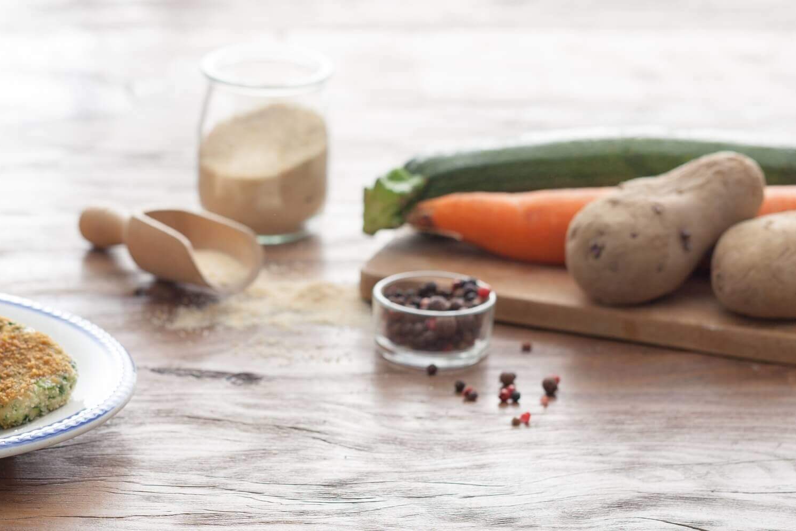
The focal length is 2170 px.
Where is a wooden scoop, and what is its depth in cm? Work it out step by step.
Pixel: (180, 245)
Endpoints: (79, 221), (264, 264)
Span in pixels = √((264 - 79)² + (264 - 221)²) = 190 px
Real span ≈ 10.1 cm
Depth = focal length · real span / span in pixels = 2170 · 10.1 / 190 = 115.4 cm
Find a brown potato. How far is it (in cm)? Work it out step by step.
Pixel: (659, 227)
Endpoints: (572, 279), (760, 169)
Span in pixels = √((760 - 572)² + (279 - 169)²) = 218 px
Real span ≈ 10.8 cm
Depth = focal length · real span / span in pixels = 2170 · 10.8 / 218 = 107.5 cm
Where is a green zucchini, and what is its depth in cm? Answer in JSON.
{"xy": [594, 167], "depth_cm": 120.2}
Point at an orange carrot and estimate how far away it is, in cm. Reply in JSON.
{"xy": [554, 213], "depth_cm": 115.5}
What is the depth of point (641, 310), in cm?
108.0
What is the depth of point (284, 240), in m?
1.220
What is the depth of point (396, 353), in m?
1.050
